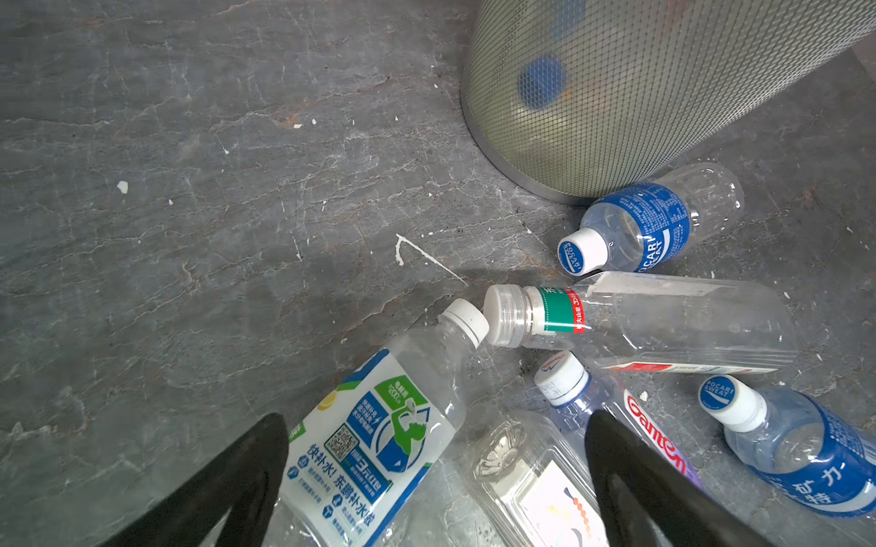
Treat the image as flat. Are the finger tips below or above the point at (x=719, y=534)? Above.
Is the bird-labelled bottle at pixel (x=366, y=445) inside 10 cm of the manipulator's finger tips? Yes.
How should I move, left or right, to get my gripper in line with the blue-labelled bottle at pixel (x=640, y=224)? Right.
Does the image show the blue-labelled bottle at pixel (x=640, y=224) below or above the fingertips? Above.
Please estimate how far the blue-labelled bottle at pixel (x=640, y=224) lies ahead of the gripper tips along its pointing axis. 14.4 cm.
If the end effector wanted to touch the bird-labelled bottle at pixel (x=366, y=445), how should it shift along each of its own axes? Left: 3.3 cm; down: 5.1 cm; forward: 3.2 cm.
